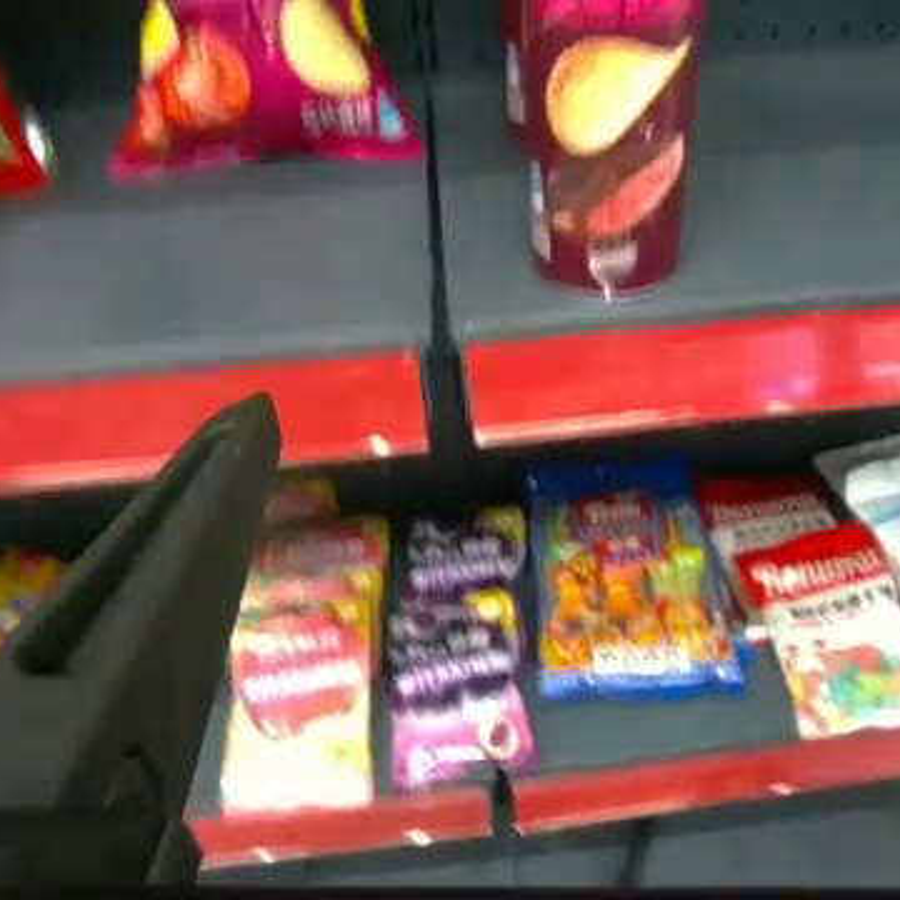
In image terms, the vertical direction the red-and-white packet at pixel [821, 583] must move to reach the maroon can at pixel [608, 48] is up.
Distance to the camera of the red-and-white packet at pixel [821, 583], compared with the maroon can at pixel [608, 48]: farther.
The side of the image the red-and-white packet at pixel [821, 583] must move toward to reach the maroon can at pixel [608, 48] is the left.
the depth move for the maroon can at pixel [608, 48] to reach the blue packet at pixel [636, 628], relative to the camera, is farther
